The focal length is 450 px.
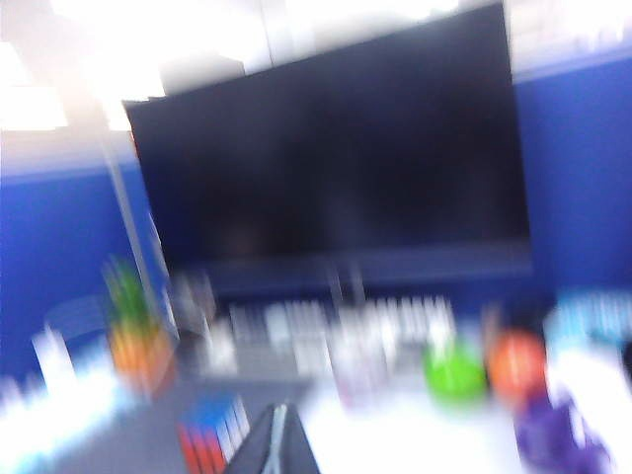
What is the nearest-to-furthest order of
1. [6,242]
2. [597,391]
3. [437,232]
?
[597,391] < [437,232] < [6,242]

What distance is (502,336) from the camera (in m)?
0.577

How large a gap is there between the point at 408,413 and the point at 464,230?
0.834 feet

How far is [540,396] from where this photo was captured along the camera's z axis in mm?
461

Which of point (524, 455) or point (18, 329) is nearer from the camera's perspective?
point (524, 455)

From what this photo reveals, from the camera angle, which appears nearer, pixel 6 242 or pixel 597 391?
pixel 597 391

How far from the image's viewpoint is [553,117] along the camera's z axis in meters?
0.655

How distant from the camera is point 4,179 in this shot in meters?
0.751

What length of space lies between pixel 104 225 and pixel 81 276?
0.361 ft

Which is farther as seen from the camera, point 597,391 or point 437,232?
point 437,232

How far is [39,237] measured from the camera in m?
0.789

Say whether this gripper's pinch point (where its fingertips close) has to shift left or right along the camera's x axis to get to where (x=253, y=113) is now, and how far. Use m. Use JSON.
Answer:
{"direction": "left", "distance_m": 0.095}

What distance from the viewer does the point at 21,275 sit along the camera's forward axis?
758 millimetres

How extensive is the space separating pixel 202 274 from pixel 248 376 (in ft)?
0.700

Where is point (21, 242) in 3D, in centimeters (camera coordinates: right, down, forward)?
(-50.8, 1.2, 76.3)

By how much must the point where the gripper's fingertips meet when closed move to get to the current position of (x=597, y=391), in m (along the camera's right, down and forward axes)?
(0.275, 0.113, 0.339)

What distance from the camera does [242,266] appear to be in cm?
76.9

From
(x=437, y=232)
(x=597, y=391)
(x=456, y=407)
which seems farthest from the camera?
(x=437, y=232)

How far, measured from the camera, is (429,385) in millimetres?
589

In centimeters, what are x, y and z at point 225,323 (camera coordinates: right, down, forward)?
(-18.5, 16.9, 86.3)

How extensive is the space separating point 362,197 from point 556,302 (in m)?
0.313

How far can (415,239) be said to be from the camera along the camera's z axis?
2.141 feet

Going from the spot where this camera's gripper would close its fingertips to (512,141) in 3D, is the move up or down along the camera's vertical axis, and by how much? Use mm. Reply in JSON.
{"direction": "up", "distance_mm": 157}

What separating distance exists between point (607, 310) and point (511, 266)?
6.45 inches

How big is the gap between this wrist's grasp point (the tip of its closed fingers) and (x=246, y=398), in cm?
57.8

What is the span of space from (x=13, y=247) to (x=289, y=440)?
840 millimetres

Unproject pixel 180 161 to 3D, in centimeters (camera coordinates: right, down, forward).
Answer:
(-23.8, -12.5, 75.6)
